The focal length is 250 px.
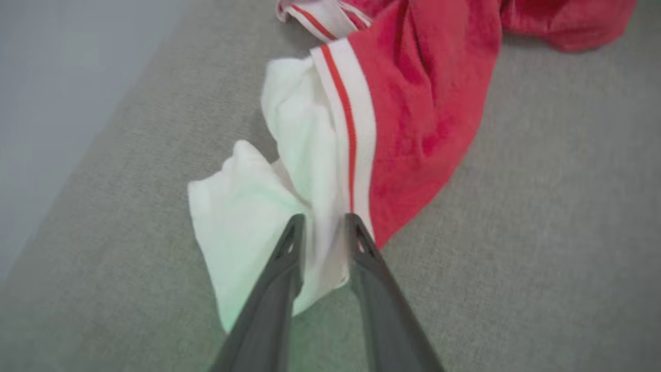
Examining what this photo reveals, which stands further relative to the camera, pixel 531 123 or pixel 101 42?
pixel 101 42

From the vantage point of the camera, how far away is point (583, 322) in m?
0.123

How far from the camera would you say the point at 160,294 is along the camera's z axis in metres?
0.146

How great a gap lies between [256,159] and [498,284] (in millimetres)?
142

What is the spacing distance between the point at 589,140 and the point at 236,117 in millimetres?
230

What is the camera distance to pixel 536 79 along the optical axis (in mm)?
164

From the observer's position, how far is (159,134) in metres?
0.182

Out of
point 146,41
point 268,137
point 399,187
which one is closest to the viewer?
point 399,187

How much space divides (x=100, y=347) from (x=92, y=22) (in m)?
0.286

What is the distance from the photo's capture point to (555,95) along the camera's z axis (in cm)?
16.0

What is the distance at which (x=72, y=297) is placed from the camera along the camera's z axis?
153 mm

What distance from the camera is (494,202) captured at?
0.141 m

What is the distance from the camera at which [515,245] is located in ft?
0.441

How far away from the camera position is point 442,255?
0.444 ft

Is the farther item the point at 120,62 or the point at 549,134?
the point at 120,62

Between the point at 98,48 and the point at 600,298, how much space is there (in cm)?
41.4

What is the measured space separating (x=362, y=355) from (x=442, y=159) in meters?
0.106

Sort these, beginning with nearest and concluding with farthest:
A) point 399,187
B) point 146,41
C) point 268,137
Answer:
point 399,187
point 268,137
point 146,41

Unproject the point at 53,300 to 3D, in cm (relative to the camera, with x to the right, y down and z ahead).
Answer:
(-17.8, 7.9, 15.4)

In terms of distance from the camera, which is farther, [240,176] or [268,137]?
[268,137]

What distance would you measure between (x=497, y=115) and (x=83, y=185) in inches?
11.26

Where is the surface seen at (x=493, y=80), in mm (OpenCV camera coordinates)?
(108, -65, 164)

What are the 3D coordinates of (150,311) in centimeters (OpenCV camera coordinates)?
(-10.4, 7.7, 14.4)
